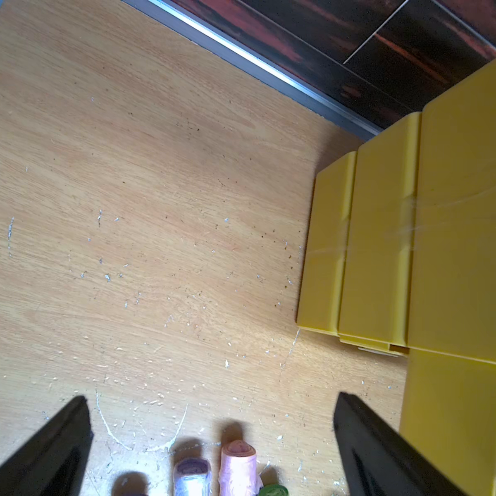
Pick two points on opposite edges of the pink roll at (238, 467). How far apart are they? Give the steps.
Real size ≈ 3.8 cm
Opposite edges: (220, 467), (256, 467)
Apparent size = 256 - 220 = 36 px
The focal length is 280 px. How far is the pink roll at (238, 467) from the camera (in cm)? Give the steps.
Depth = focal length × real size / apparent size = 280 × 3.8 / 36 = 29.6 cm
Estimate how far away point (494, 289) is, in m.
0.172
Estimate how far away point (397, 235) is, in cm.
24.6
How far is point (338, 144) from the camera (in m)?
0.422
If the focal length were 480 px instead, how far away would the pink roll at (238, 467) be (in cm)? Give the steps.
Depth = focal length × real size / apparent size = 480 × 3.8 / 36 = 50.7 cm
